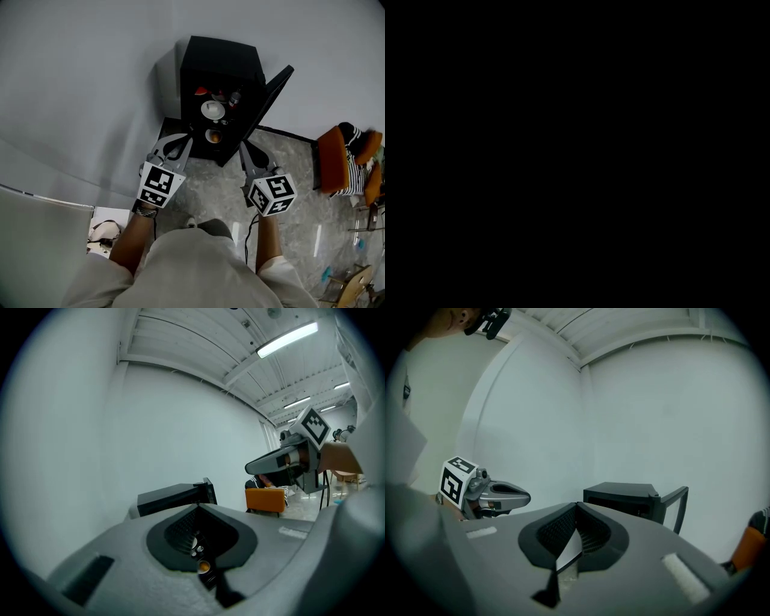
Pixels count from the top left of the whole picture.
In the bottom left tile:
Q: I want to know how far the cabinet seen at (171, 497) is from the camera. Answer in a sentence.
A: The distance from the camera to the cabinet seen at (171, 497) comes out to 43.3 cm.
Q: How far away does the point at (115, 487) sit from the point where this was shot? Answer in a sentence.
A: From the lens, the point at (115, 487) is about 57.4 cm away.
Q: Tell me which of the point at (141, 389) and the point at (136, 491) sits nearer to the lens. Answer in a sentence.
A: For the point at (141, 389) versus the point at (136, 491), closer to the camera is the point at (136, 491).
Q: Depth estimate for the point at (210, 457), please. Answer in a sentence.
A: The depth of the point at (210, 457) is 117.1 cm.
